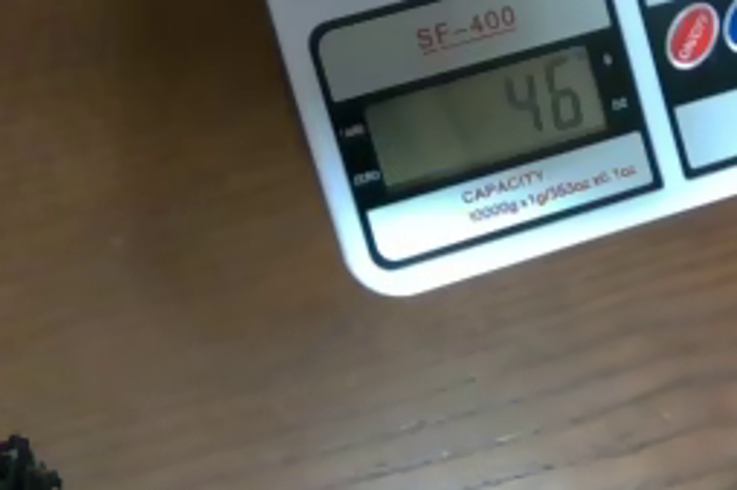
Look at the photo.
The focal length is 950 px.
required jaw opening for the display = 2.0 cm
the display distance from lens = 20.8 cm
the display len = 5.0 cm
